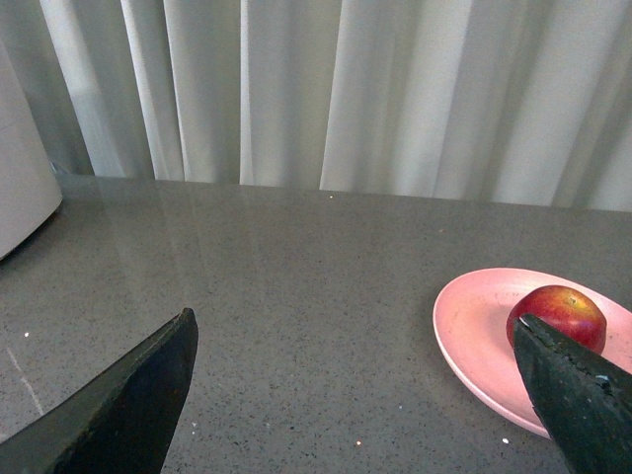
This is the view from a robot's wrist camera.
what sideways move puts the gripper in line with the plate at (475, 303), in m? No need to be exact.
Right: 0.18m.
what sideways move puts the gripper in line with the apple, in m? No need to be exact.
Right: 0.22m.
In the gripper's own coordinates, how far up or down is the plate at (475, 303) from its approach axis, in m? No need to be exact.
Down: 0.23m.
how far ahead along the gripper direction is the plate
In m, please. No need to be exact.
Around 0.29m.
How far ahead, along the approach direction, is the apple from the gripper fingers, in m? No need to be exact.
Around 0.20m.
